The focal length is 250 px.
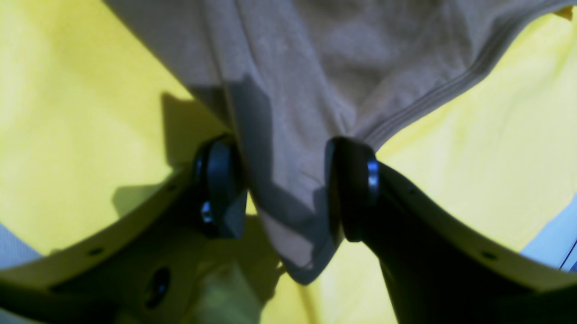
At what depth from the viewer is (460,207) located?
18.7 centimetres

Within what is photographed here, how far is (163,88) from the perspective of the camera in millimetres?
103

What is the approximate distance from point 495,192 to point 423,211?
0.595ft

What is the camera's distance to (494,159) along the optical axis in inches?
6.88

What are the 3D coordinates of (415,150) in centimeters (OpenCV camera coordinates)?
(7.9, -0.7, 15.5)

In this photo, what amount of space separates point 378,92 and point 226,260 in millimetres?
124

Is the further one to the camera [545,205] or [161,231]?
[545,205]

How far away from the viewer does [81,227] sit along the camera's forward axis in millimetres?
117

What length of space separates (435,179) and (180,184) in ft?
0.52

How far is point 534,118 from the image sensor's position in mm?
168

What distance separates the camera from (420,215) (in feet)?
0.21

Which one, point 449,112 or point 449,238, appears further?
point 449,112

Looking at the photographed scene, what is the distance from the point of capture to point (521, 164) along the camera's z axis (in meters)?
0.19

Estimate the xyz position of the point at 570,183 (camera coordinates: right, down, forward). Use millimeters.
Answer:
(270, 20, 232)

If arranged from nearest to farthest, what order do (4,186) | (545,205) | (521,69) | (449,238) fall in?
1. (449,238)
2. (4,186)
3. (521,69)
4. (545,205)

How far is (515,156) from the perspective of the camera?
0.18 meters

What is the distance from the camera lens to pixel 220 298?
0.15 meters

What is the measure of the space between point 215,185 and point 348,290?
15.8cm

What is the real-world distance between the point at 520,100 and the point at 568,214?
0.22 m

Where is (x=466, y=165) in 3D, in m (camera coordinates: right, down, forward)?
(0.121, 0.002, 0.168)

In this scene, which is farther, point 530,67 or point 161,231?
point 530,67

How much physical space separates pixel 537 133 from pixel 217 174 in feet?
0.74

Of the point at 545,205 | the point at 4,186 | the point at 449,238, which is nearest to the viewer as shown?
the point at 449,238
